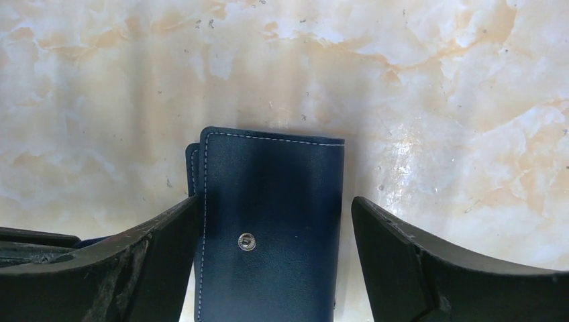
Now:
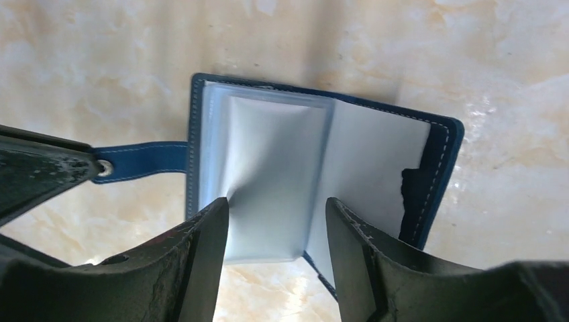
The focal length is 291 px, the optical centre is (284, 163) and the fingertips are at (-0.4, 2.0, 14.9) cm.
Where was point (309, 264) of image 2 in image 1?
out of view
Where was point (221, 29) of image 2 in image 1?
[172, 95]
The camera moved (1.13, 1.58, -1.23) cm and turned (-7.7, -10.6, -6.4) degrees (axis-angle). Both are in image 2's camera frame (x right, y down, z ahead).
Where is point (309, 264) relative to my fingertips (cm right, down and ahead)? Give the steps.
Match in image 1: out of view, so can't triangulate
Depth ≈ 18.2 cm
Right of the camera = (x - centre x) × depth / focal length = (309 - 284) × 18.2 / 291 = 1.6 cm
Down from the camera = (y - centre y) × depth / focal length = (264 - 163) × 18.2 / 291 = 6.3 cm
Offset = (right, down, depth) - fingertips = (1.6, 6.3, 18.2) - (-0.4, 2.0, 14.9) = (2.0, 4.3, 3.3) cm
Would the fingertips close on that exact spot? no
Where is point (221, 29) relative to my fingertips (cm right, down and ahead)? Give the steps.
Match in image 1: (172, 95)
Lens distortion: small
Without the rotation = (172, 95) rotated by (7.7, 10.6, 6.4) degrees = (237, 48)
Disparity in y = 48 - 29 = 19 px
Pixels from centre = 48 - 163 = -115 px
Depth = (focal length × move down - pixels from centre × move ahead) / disparity = (291 × 1.58 - (-115) × (-1.23)) / 19 = (459.78 - 141.45) / 19 = 318.33 / 19 = 16.8 cm
Right of the camera = (x - centre x) × depth / focal length = (221 - 284) × 16.8 / 291 = -3.6 cm
Down from the camera = (y - centre y) × depth / focal length = (29 - 163) × 16.8 / 291 = -7.7 cm
Offset = (right, down, depth) - fingertips = (-3.6, -7.7, 16.8) - (-0.4, 2.0, 14.9) = (-3.2, -9.7, 1.9) cm
Would the fingertips close on that exact spot? no
